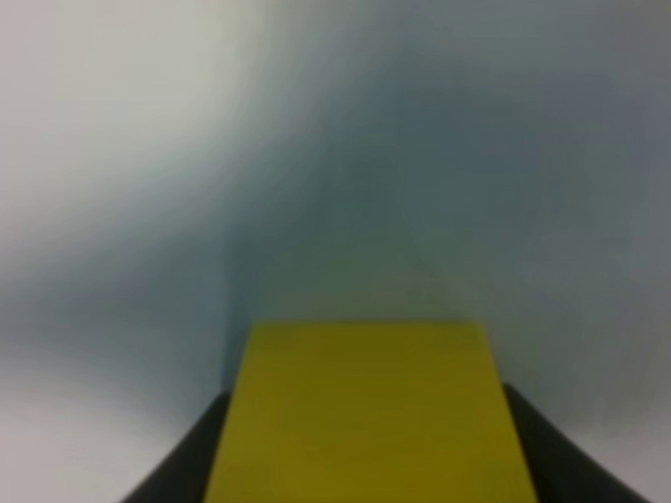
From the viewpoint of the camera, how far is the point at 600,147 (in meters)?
0.104

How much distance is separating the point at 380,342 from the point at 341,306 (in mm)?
11

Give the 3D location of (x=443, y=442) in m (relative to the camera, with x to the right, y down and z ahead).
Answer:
(0.014, 0.026, 0.089)

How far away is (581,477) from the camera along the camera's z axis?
92mm

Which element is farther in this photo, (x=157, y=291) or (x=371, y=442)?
(x=157, y=291)

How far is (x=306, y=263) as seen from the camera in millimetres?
112

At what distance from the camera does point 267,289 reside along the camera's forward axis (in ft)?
0.373

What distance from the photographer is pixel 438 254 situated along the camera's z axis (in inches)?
4.39

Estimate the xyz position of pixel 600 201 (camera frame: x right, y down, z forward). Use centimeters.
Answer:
(4.3, -0.8, 10.8)

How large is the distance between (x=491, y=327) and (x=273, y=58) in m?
0.059

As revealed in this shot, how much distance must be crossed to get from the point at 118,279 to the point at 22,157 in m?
0.024

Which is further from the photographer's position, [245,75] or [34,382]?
[34,382]

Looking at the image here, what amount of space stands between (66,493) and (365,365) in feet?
0.145

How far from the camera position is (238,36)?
96mm

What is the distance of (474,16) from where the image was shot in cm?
9.5

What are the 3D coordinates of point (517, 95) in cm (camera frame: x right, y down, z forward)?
(2.8, -2.4, 10.0)

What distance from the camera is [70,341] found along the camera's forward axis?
0.118 metres

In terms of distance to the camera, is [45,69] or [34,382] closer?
[45,69]

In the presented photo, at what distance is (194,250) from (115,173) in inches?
0.69

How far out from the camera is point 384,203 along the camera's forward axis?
0.353 feet

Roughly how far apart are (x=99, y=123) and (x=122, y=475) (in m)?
0.054
